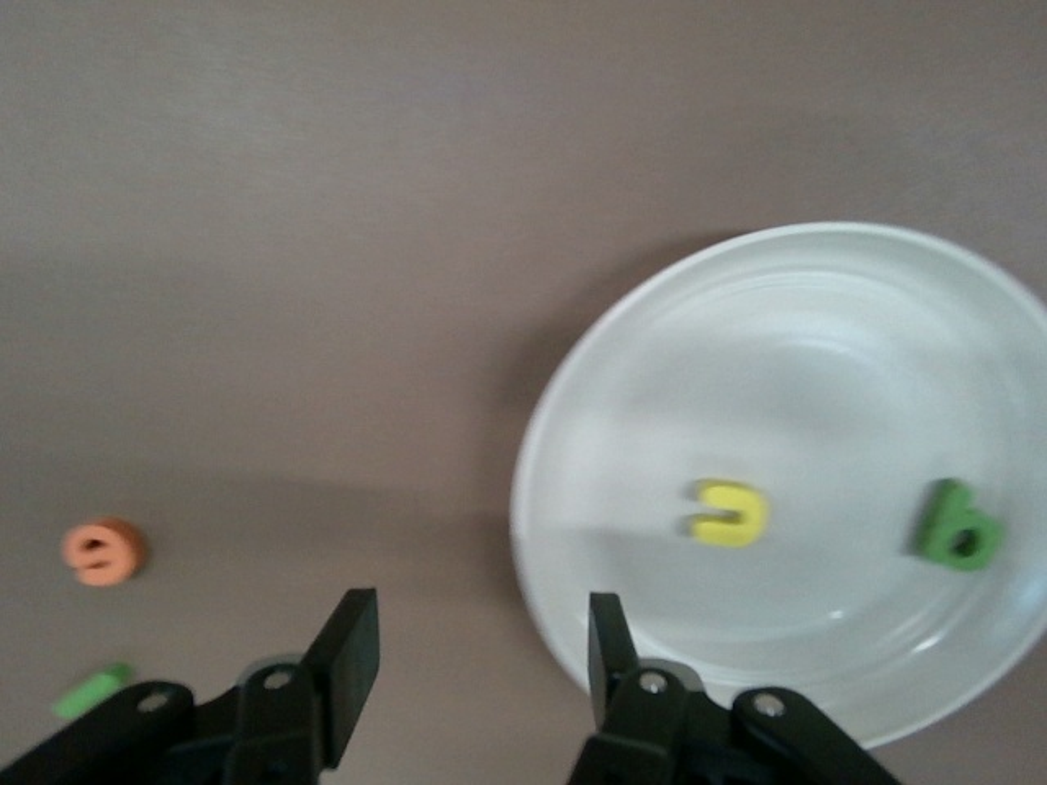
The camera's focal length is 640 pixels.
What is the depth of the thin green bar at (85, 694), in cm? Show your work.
Physical span ≈ 3.5 cm
Edge pixels: (56, 715), (129, 666)
Span in pixels = sqrt((129 - 56)^2 + (715 - 666)^2) = 88 px
Distance from the camera = focal length * physical span / span in pixels = 640 * 3.5 / 88 = 25.5 cm
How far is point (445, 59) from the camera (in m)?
0.210
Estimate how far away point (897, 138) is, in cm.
21.2
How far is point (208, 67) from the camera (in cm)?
21.2
